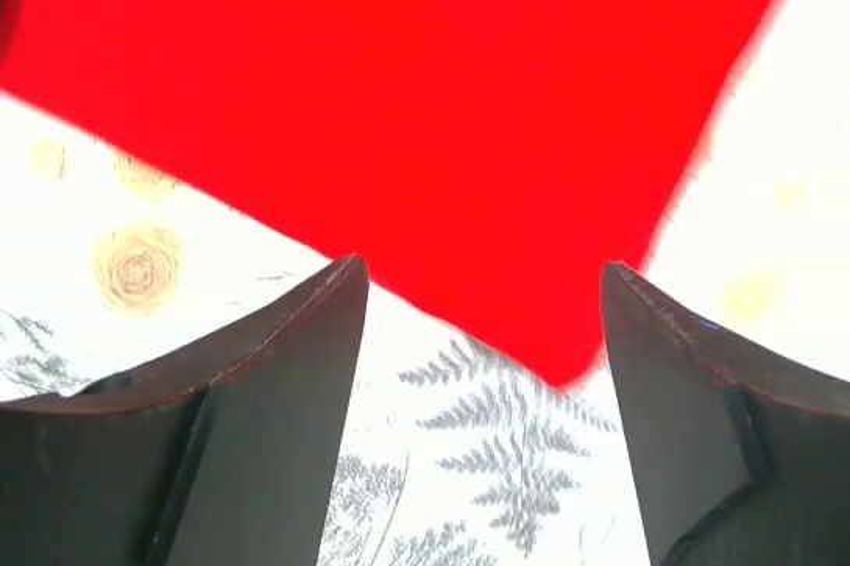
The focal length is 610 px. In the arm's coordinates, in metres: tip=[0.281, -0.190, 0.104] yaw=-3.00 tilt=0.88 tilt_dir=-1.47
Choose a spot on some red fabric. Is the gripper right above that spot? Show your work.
Red fabric: at (439, 45)
Going straight down, the gripper lands at: (474, 248)
Offset right in the picture ≈ -0.013 m
Offset up in the picture ≈ 0.076 m
Picture right, in the arm's axes = (cos(yaw), sin(yaw)) = (cos(-3.00), sin(-3.00)) = (-0.990, -0.141)
Picture up, in the arm's axes = (-sin(yaw), cos(yaw)) = (0.141, -0.990)
Move = offset right × picture right + offset up × picture up = -0.013 × (-0.990, -0.141) + 0.076 × (0.141, -0.990) = (0.024, -0.073) m
New position = tip + move = (0.281, -0.190) + (0.024, -0.073) = (0.305, -0.263) m
Length of the move = √(0.024² + (-0.073)²) = 0.077 m
Lined up (within 0.02 m)? 0.077 ≥ 0.02, so no
